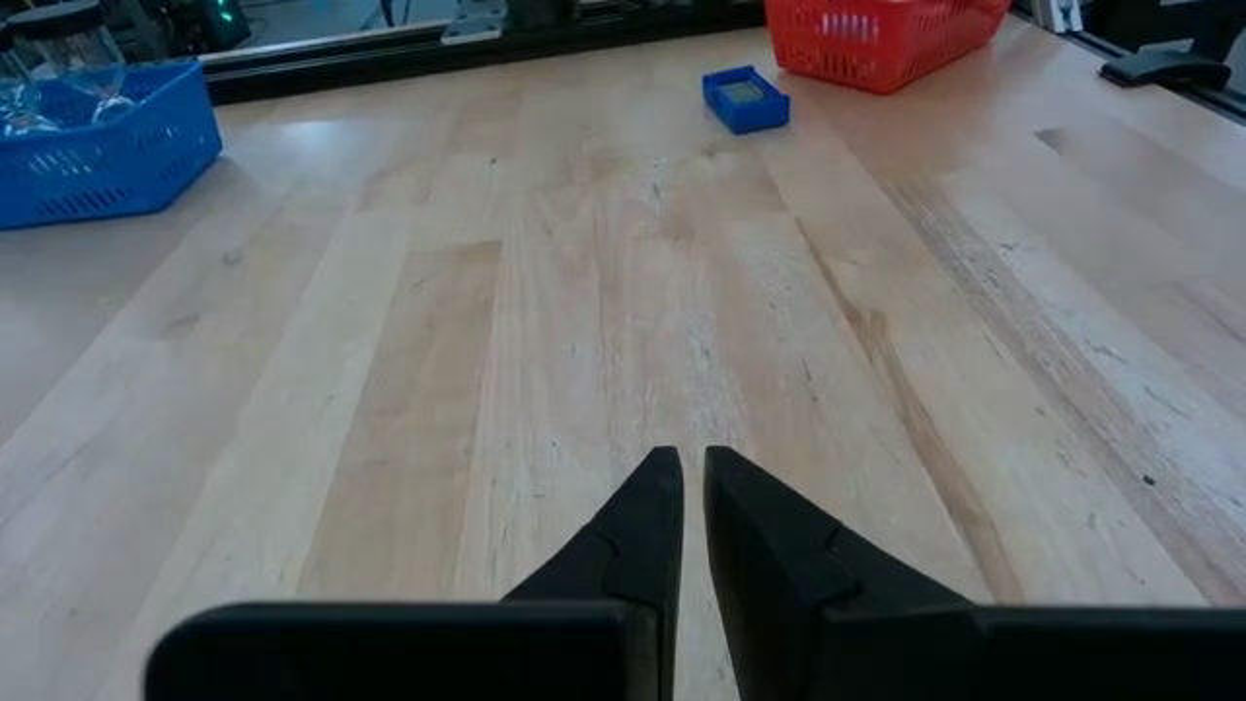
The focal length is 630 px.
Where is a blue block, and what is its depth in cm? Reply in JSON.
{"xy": [750, 106], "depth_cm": 36.0}
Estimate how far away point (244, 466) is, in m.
0.22
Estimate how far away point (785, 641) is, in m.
0.07
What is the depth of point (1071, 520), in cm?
16.8
